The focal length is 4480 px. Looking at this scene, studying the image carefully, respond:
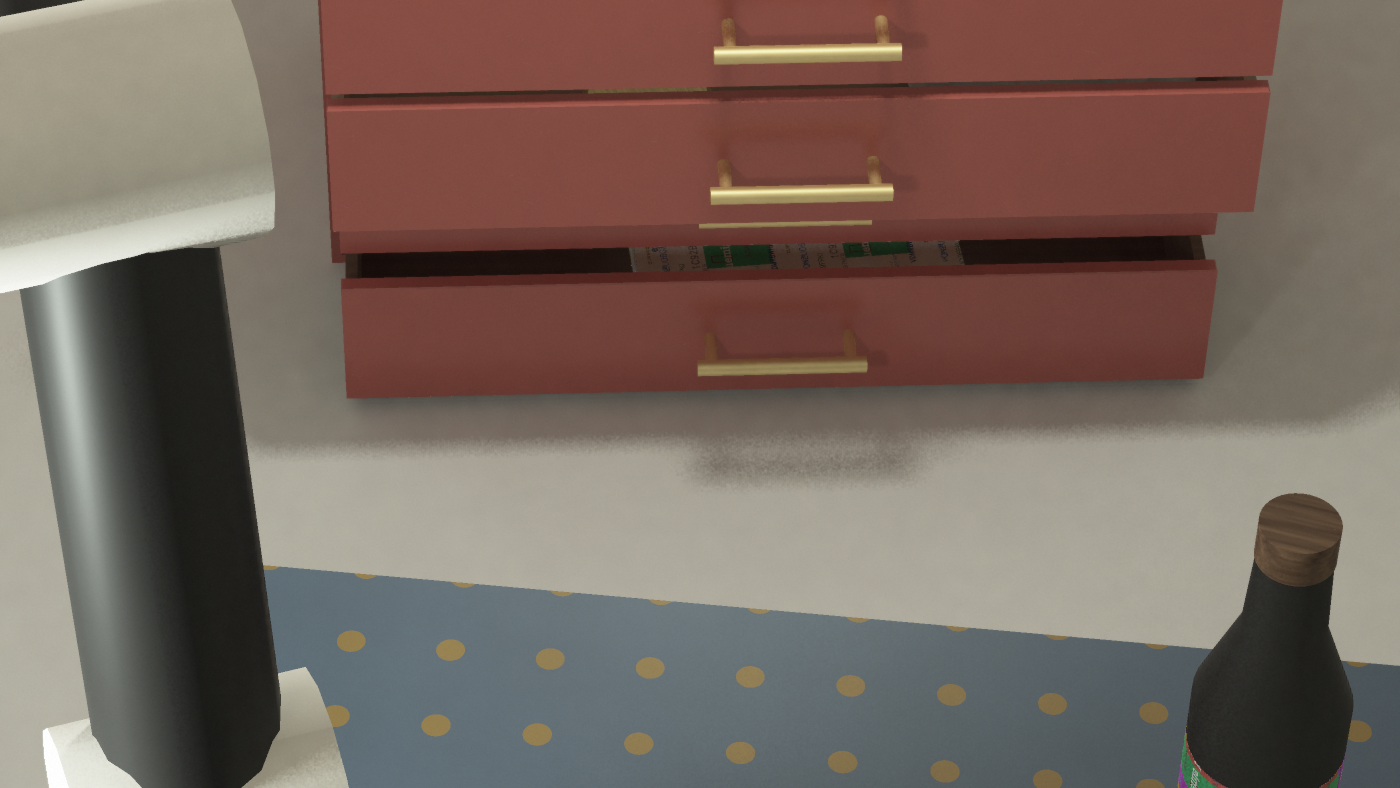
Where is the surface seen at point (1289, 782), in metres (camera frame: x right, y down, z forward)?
(0.217, 0.143, 1.653)

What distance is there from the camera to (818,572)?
294.4cm

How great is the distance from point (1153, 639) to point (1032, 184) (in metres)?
0.314

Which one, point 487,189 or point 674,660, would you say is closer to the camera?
point 674,660

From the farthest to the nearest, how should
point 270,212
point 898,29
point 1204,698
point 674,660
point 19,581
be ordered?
1. point 19,581
2. point 898,29
3. point 674,660
4. point 1204,698
5. point 270,212

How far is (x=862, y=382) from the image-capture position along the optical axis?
3.052 m

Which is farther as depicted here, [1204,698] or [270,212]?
[1204,698]

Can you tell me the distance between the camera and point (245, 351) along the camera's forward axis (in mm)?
3082

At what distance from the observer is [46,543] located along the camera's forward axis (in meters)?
2.950

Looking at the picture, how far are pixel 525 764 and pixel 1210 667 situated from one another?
309 mm

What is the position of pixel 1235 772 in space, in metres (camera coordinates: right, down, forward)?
(0.198, 0.140, 1.654)

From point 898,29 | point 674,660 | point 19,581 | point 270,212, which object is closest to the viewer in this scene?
point 270,212

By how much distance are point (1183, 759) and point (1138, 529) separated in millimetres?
1296

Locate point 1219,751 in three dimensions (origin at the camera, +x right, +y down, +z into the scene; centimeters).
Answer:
(19.2, 13.2, 165.3)

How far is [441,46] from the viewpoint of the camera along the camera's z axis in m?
2.724

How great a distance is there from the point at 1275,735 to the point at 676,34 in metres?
1.163

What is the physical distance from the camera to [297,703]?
5.107 feet

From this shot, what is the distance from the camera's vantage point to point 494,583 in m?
2.931

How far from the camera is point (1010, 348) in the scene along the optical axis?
3.037m

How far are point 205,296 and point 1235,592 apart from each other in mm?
1580

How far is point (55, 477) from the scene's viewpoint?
1.487m

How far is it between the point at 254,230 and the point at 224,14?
7.0cm

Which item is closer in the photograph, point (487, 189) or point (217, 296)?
point (217, 296)
